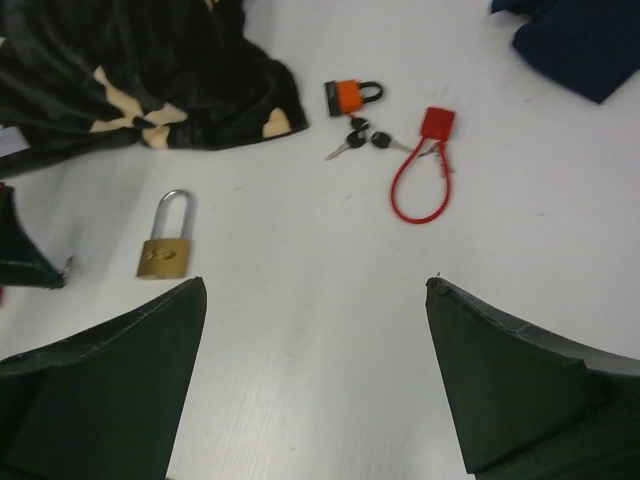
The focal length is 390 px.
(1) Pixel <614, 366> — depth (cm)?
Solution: 6.8
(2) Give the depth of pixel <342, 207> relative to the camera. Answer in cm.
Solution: 43.1
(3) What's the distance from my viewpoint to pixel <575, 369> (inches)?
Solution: 2.6
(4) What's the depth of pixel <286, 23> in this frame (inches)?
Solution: 22.7
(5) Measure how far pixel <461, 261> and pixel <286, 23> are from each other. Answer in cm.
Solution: 43.8
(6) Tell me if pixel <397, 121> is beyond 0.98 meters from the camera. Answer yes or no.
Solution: no
